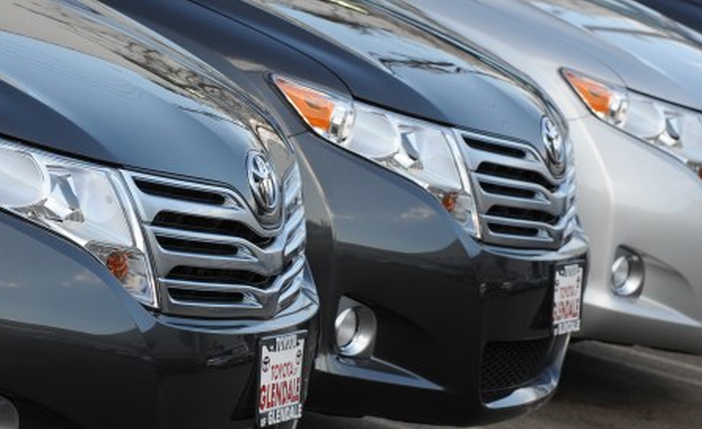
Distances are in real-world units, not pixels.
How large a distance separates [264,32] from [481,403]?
1052mm

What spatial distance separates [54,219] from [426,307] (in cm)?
284

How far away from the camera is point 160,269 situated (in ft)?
24.9

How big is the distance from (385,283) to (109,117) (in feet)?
7.57

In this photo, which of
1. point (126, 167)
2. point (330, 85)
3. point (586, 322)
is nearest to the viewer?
point (126, 167)

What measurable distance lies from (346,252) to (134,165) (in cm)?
228

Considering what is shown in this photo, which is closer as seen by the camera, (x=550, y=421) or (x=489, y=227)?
(x=489, y=227)

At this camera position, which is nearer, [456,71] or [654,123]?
[456,71]

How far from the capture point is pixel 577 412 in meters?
13.7

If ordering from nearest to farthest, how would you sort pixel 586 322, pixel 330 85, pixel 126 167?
pixel 126 167 < pixel 330 85 < pixel 586 322

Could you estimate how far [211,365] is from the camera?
7.68m

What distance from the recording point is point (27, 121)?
7.38 metres

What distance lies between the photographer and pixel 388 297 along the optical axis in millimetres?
9965

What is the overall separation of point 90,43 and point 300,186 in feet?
2.75

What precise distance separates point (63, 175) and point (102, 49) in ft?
3.49

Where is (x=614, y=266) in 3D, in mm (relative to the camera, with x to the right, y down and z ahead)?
(783, 154, 12667)

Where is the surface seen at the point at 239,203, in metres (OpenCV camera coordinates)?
(-0.21, -0.02, 8.06)

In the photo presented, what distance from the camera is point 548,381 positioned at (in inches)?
437

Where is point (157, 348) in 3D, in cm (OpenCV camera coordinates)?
(-34, 23, 743)

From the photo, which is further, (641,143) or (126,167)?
(641,143)

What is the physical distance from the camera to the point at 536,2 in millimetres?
13741

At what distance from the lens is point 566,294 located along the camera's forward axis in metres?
11.0

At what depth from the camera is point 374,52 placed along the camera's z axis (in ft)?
35.0
